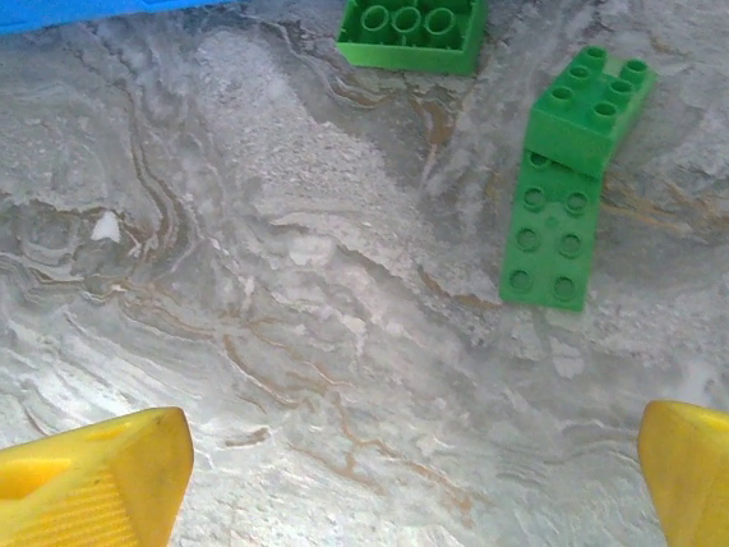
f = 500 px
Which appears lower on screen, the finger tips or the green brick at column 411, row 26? the finger tips
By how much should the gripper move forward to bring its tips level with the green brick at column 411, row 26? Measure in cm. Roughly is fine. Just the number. 18
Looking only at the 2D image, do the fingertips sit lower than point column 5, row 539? no
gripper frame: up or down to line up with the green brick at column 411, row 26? up
